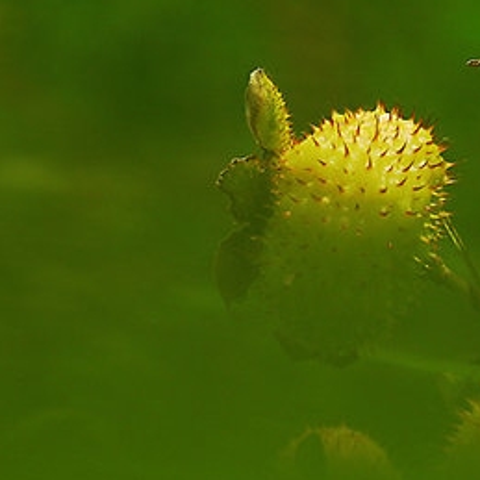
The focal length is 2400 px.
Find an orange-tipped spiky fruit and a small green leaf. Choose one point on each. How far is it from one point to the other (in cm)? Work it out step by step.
Orange-tipped spiky fruit: at (330, 223), depth ~ 37.2 cm
Small green leaf: at (267, 113), depth ~ 37.8 cm
Difference across the image ~ 2.0 cm
Depth difference = 37.8 - 37.2 = 0.6 cm
Straight-line distance = sqrt(difference across the image**2 + depth difference**2) = sqrt(2.0**2 + 0.6**2) = 2.1 cm
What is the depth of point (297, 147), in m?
0.382
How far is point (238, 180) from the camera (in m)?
0.379
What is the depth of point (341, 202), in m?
0.373
